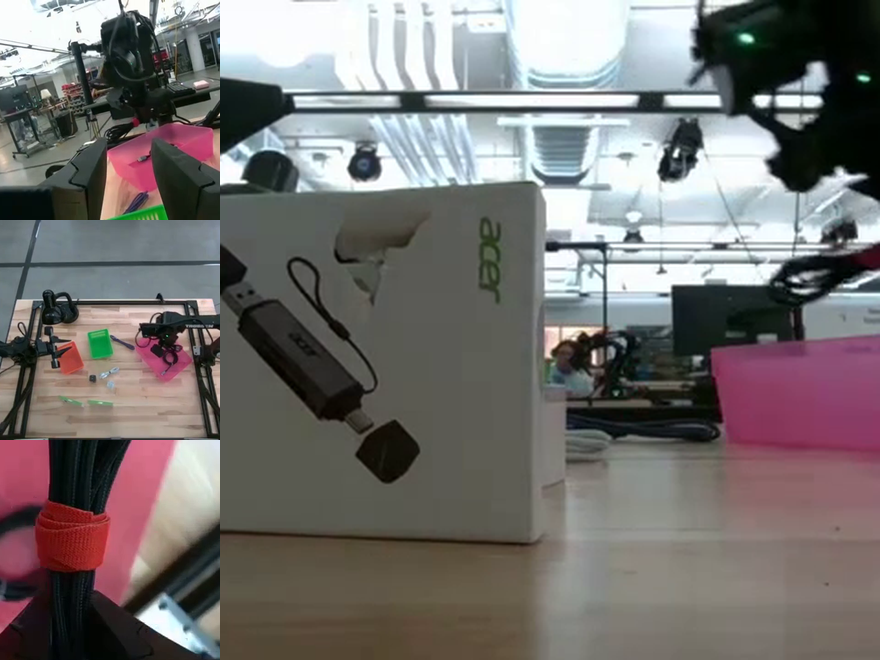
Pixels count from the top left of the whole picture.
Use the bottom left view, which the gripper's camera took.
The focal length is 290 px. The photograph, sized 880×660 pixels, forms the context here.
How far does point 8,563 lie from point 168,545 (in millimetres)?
156

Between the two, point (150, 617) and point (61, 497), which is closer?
point (61, 497)

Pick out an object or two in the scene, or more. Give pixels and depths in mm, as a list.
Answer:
- red strap [72,538]: 80 mm

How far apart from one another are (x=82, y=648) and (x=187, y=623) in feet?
0.852

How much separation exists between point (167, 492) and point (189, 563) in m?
0.078

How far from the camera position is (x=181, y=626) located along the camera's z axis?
32.3cm

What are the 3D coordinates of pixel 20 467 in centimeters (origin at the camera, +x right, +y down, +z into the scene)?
(-6.5, -6.0, 20.0)

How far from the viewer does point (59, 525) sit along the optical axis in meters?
0.079

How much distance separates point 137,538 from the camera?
0.906 feet

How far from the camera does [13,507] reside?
0.691 feet

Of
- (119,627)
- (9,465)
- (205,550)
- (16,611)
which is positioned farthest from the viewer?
(205,550)

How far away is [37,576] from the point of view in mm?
247

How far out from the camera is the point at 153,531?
28.1cm

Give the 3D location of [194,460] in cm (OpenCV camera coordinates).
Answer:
(6.9, -7.5, 26.2)

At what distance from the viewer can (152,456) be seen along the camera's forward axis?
0.242m

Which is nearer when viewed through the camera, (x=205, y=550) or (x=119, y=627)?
(x=119, y=627)

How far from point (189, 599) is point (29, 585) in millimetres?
180

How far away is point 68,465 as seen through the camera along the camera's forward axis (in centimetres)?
7.8
